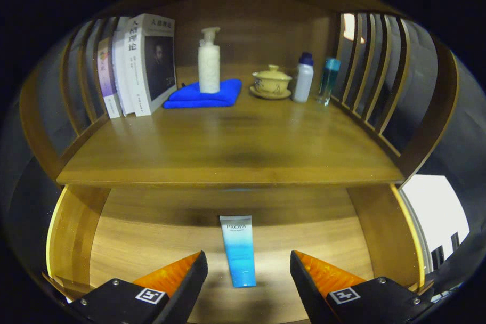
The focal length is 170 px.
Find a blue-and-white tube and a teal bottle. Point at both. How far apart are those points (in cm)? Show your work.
Blue-and-white tube: at (238, 249), depth: about 22.4 cm
Teal bottle: at (328, 79), depth: about 28.7 cm
Offset across the image: about 40.7 cm
Depth offset = 28.7 - 22.4 = 6.3 cm
Straight-line distance = sqrt(offset across the image^2 + depth offset^2) = sqrt(40.7^2 + 6.3^2) = 41.2 cm
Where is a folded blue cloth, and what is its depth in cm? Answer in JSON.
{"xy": [206, 95], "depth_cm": 27.4}
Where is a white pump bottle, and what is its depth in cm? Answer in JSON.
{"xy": [208, 60], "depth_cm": 24.0}
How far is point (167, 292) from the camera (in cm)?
7.3
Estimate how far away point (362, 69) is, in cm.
21.2
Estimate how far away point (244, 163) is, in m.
0.185
